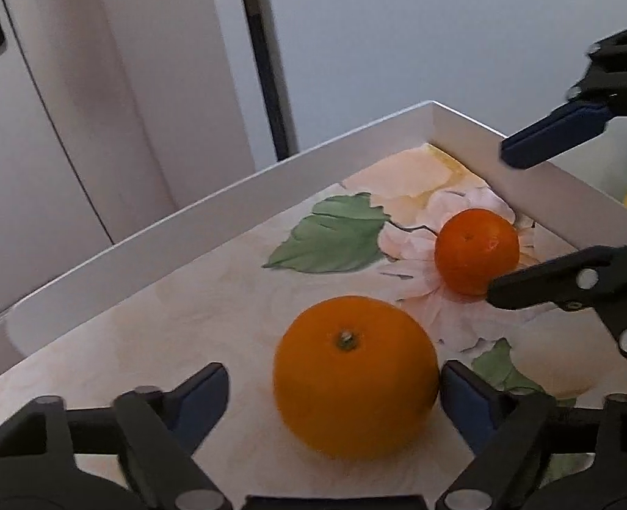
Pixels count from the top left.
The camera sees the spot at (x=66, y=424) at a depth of 0.08 meters.
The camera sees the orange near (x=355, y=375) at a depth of 0.13 meters.
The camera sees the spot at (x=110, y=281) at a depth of 0.21 meters.
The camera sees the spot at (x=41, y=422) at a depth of 0.08 meters.
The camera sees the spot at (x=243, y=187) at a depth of 0.23 meters.
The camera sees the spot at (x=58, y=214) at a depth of 1.01 meters.
